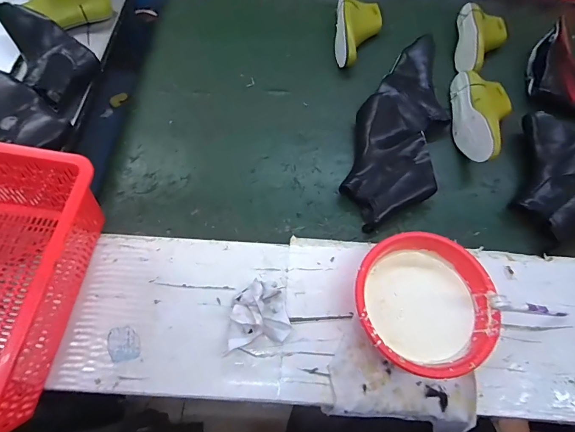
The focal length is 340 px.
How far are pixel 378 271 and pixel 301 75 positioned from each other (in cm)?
50.4

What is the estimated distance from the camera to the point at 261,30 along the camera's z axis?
0.859 m

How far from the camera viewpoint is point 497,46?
2.775 ft

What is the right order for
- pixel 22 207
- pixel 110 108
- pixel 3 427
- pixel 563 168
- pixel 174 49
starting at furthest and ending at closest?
pixel 110 108, pixel 174 49, pixel 563 168, pixel 22 207, pixel 3 427

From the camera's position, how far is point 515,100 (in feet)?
2.551

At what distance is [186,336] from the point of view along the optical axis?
51.4 cm

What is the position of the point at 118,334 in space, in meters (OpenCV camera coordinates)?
(-0.254, 0.177, 0.511)

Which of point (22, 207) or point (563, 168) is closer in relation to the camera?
point (22, 207)

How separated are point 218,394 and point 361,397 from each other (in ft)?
0.662

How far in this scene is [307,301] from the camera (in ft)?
1.749

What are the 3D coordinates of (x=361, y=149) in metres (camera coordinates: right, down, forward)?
(0.148, -0.133, 0.681)

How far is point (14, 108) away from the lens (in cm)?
62.9

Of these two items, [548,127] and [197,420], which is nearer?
[548,127]

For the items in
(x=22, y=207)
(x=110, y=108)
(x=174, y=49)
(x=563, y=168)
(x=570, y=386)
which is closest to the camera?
(x=570, y=386)

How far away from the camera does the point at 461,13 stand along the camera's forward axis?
840 mm

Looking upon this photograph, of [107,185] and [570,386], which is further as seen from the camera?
[107,185]

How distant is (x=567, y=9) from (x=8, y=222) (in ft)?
4.545

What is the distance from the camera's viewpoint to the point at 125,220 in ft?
2.021

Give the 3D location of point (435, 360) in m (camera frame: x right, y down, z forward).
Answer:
(0.203, 0.198, 0.473)

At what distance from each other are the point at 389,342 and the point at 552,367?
0.821 ft

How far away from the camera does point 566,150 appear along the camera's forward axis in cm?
63.1

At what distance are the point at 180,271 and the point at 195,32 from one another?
657 millimetres

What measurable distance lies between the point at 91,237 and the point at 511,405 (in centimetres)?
67.0
